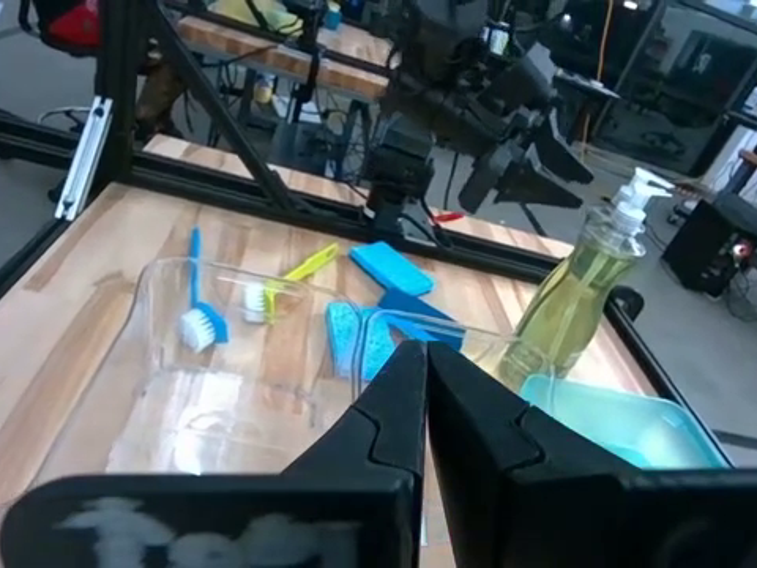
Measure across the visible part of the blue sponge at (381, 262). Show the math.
Real size: about 11.2 cm
Endpoints: (359, 246), (424, 294)
Size in pixels = sqrt((424 - 359)^2 + (294 - 246)^2) = 81 px
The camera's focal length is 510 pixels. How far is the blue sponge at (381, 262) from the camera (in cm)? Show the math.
Depth = focal length * real size / size in pixels = 510 * 11.2 / 81 = 70.5 cm
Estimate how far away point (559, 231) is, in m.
3.557
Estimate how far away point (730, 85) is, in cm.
439.2
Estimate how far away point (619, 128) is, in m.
4.727
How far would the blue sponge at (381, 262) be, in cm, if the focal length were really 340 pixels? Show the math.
Depth = focal length * real size / size in pixels = 340 * 11.2 / 81 = 47.0 cm
